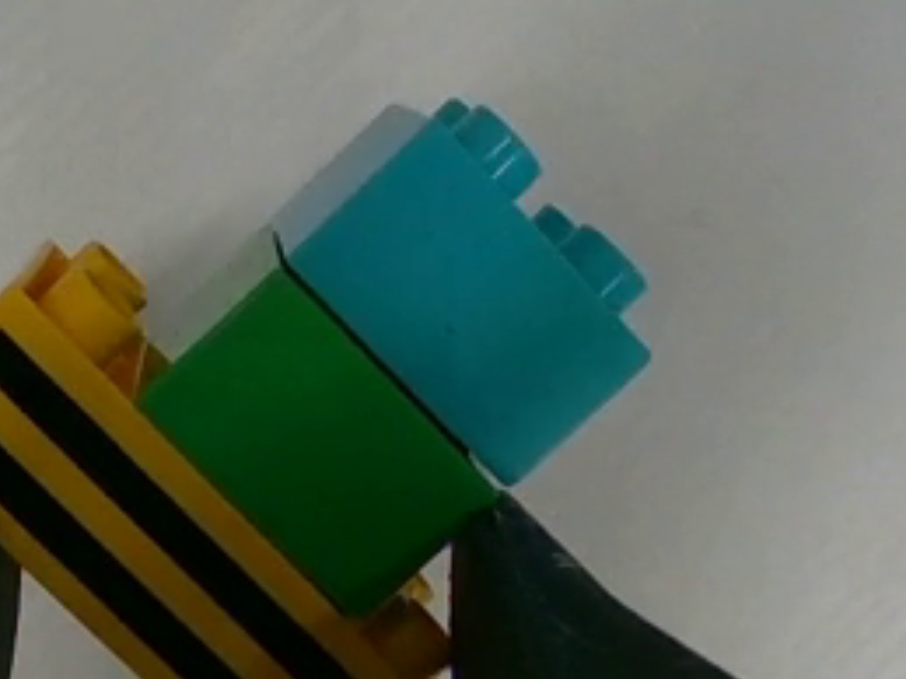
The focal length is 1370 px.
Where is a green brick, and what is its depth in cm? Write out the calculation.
Position in the image: (274, 404)
Edges: (206, 332), (425, 559)
Apparent size = √((425 − 206)² + (559 − 332)²) = 315 px
Physical size ≈ 3.1 cm
Depth = focal length × physical size / apparent size = 1370 × 3.1 / 315 = 13.5 cm
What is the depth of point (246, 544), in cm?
13.4
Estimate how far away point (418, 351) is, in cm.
13.1
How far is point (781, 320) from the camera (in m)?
0.212
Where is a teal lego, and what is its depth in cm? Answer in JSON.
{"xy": [491, 306], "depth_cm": 13.0}
